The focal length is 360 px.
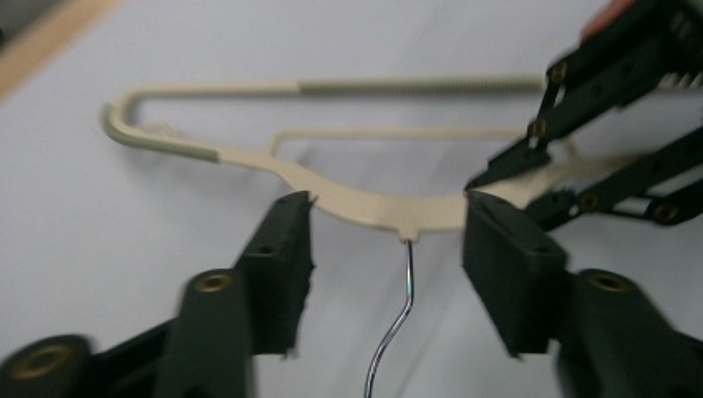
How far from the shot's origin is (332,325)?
173 mm

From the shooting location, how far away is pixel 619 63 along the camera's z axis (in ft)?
0.405

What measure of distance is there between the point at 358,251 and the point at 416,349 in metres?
0.054

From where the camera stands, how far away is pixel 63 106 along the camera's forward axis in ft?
0.831

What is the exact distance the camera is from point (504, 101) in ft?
0.678

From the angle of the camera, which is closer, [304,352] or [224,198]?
[304,352]

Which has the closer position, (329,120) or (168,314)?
(168,314)

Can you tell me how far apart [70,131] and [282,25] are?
6.41 inches

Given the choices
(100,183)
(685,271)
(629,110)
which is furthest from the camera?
(100,183)

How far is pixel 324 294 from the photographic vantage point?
0.590 feet

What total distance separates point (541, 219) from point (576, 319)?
0.263ft

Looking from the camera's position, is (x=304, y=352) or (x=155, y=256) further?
(x=155, y=256)

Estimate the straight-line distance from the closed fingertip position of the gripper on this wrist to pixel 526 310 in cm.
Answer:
5.1

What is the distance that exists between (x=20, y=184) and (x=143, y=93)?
0.317 ft

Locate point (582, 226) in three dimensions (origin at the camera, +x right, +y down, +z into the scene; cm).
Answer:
(11.2, 1.3, 17.3)

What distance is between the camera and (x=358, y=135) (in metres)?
0.210

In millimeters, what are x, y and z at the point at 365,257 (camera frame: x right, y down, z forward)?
(7, 30, 183)

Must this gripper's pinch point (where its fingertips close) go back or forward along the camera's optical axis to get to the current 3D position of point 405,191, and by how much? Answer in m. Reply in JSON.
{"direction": "forward", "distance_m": 0.081}

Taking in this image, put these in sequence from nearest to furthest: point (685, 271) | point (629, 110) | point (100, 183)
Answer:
point (685, 271), point (629, 110), point (100, 183)

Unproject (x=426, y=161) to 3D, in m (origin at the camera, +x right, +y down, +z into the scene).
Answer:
(0.041, -0.021, 0.199)

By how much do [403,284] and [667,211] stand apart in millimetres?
105

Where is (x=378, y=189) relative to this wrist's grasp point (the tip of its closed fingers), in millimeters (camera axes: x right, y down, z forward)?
(5, -12, 83)

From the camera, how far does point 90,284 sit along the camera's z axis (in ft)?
0.652

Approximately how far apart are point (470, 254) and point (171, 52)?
0.855ft

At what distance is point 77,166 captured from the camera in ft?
0.759

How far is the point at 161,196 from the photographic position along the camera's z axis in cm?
21.3

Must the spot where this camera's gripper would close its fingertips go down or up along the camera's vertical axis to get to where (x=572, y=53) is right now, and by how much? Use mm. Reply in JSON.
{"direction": "up", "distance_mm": 61}
